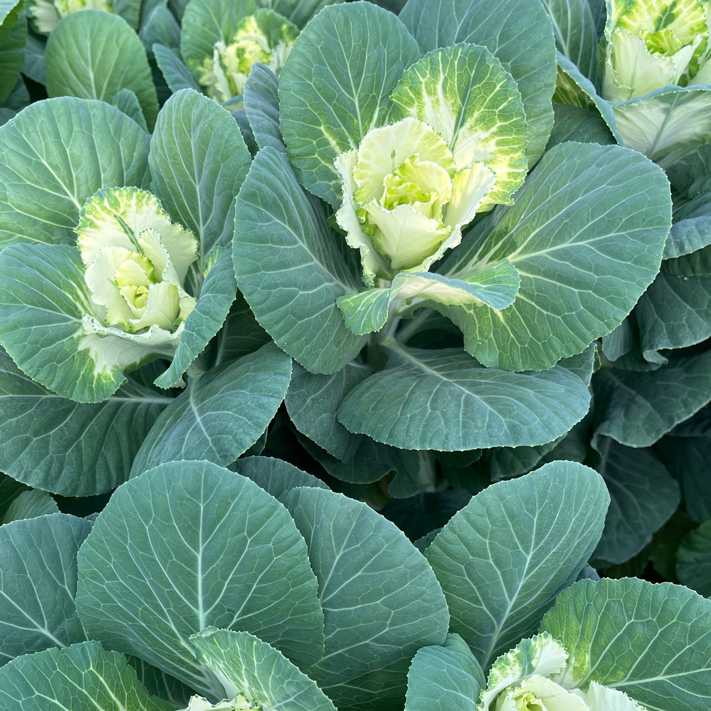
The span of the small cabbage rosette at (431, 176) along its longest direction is 14.0 cm.
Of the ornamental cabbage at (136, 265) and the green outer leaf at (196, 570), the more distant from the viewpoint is the ornamental cabbage.
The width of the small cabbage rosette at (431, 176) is 7.2 cm.
